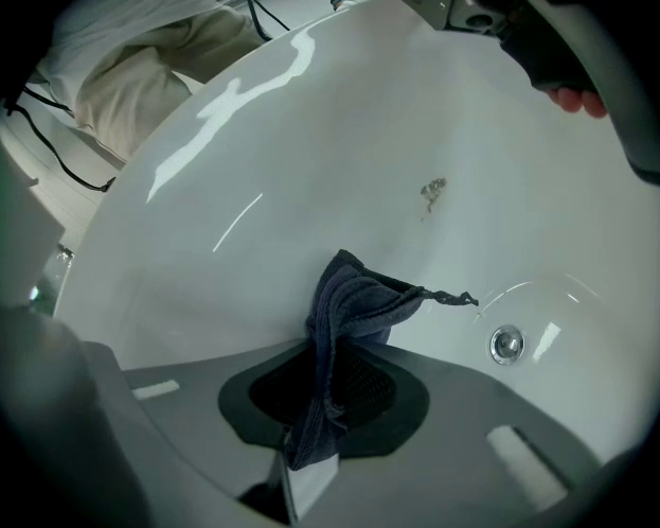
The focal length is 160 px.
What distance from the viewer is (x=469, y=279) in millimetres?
181

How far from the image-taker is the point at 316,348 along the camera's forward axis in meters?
0.099

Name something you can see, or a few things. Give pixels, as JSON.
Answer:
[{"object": "bathtub", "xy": [235, 172]}]

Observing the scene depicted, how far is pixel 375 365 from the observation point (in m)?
0.067

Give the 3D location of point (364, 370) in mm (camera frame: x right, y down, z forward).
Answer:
(18, 54, 73)

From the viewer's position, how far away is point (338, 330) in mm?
103

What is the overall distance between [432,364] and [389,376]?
23 mm

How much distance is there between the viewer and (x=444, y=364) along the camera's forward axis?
2.31 inches

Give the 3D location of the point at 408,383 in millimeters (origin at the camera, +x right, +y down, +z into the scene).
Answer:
(31, 48, 52)

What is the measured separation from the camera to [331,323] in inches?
3.99

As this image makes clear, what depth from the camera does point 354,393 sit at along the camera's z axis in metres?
0.080

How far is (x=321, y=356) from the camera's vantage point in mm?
98
